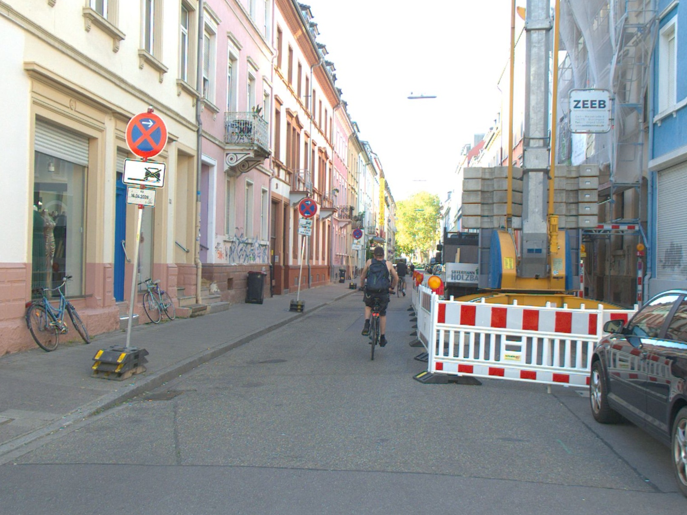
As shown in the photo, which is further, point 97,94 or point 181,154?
point 181,154

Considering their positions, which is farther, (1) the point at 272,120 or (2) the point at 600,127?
(1) the point at 272,120

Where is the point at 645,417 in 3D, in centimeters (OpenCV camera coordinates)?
(256, 129, 626)

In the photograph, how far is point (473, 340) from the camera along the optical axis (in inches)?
580

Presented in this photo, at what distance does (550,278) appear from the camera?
16.5 meters

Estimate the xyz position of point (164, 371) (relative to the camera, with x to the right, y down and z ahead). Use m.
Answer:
(-2.50, 1.52, 10.21)

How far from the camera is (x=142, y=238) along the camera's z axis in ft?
54.8

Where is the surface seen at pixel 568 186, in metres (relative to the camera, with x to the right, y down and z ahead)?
(5.41, -1.62, 17.74)

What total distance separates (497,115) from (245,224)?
4012 centimetres

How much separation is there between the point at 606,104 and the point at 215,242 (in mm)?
11299

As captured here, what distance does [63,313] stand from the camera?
38.1ft

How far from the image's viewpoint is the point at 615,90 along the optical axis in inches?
919

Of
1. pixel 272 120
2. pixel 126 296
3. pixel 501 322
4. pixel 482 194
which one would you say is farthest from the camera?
pixel 272 120

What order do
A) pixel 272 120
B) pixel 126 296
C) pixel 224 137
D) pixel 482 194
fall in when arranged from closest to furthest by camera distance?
pixel 126 296, pixel 482 194, pixel 224 137, pixel 272 120

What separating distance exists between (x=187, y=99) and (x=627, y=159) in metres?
13.0

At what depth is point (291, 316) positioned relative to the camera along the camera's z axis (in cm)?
2017

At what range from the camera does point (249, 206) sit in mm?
25715

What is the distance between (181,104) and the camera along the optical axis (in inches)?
701

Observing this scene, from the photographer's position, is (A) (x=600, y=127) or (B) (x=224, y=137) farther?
(B) (x=224, y=137)

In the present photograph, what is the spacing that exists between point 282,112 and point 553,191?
52.9ft

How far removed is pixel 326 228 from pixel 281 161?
15.9 metres

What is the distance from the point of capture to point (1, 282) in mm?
10040

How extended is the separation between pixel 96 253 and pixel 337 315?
9837mm
